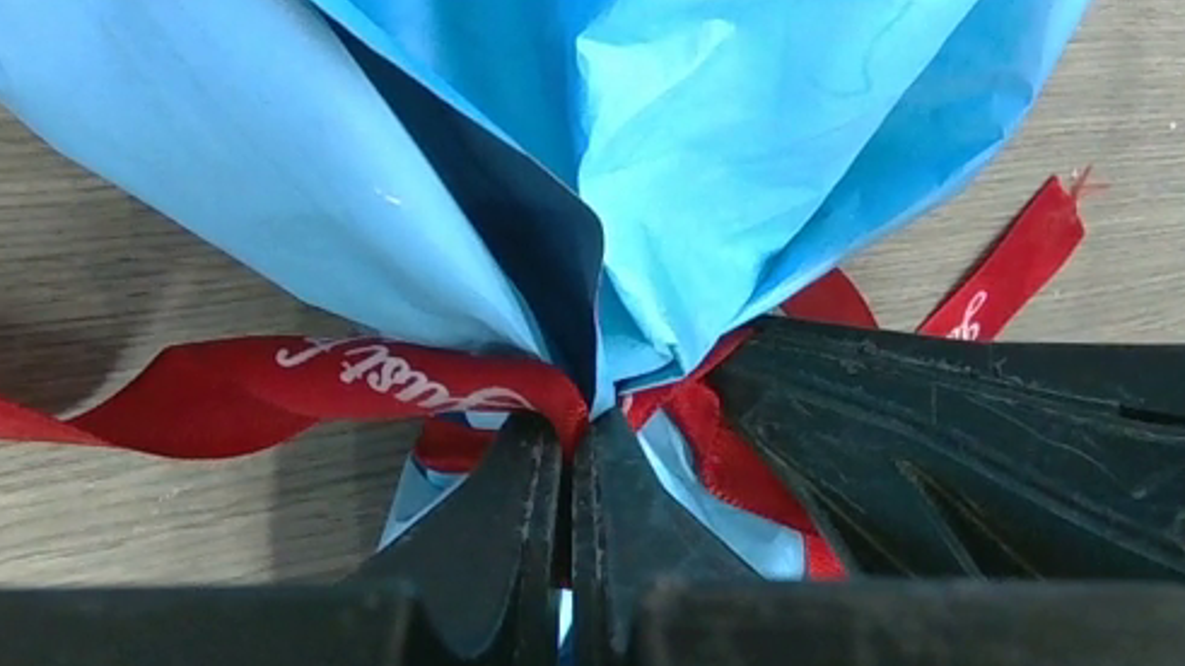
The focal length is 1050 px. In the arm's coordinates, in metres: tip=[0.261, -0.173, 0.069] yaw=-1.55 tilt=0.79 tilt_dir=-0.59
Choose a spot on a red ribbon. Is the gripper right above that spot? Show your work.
Red ribbon: at (228, 394)
Where the gripper would land: (407, 327)
Gap right in the image ≈ -0.041 m
Gap up in the image ≈ 0.006 m (measured parallel to the ground, though from here the point appears below the landing spot)
Image right, in the arm's axes = (cos(yaw), sin(yaw)) = (cos(-1.55), sin(-1.55)) = (0.021, -1.000)
Image up, in the arm's axes = (-sin(yaw), cos(yaw)) = (1.000, 0.021)
Move = gap right × image right + gap up × image up = -0.041 × (0.021, -1.000) + 0.006 × (1.000, 0.021) = (0.005, 0.041) m
Target = tip + move = (0.261, -0.173) + (0.005, 0.041) = (0.266, -0.132) m
Length of the move = √(0.005² + 0.041²) = 0.041 m
Lined up (within 0.02 m)? 0.041 ≥ 0.02, so no
